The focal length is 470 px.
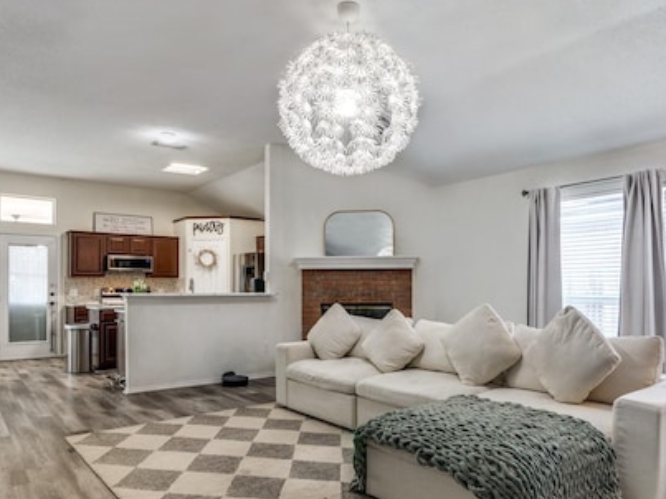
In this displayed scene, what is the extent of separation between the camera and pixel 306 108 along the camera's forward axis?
284 cm

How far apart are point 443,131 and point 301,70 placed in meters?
2.54

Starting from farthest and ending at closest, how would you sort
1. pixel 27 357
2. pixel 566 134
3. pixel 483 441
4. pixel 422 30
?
pixel 27 357, pixel 566 134, pixel 422 30, pixel 483 441

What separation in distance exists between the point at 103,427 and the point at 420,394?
99.3 inches

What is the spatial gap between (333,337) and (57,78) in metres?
3.11

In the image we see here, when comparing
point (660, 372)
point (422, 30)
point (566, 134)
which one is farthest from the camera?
point (566, 134)

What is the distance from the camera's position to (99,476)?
2738 millimetres

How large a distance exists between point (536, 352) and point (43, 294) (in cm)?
735

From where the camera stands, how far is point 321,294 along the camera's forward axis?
19.4 feet

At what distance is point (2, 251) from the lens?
7171 millimetres

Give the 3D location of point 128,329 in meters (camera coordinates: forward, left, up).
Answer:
(4.88, 2.09, -0.83)

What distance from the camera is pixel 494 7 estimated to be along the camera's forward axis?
2841mm

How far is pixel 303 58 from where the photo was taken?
8.83 ft

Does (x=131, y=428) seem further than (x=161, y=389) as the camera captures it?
No

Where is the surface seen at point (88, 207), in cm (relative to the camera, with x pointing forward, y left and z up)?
(792, 397, 66)

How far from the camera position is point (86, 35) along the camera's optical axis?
129 inches

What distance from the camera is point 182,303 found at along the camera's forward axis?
5257 millimetres

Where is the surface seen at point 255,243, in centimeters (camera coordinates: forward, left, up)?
(843, 136, 8)

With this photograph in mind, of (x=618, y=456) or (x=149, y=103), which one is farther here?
(x=149, y=103)

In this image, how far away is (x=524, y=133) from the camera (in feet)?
15.0

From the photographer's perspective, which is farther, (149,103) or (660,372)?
(149,103)

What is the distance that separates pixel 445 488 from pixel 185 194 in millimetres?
7831

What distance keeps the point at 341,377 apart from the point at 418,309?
2668 mm
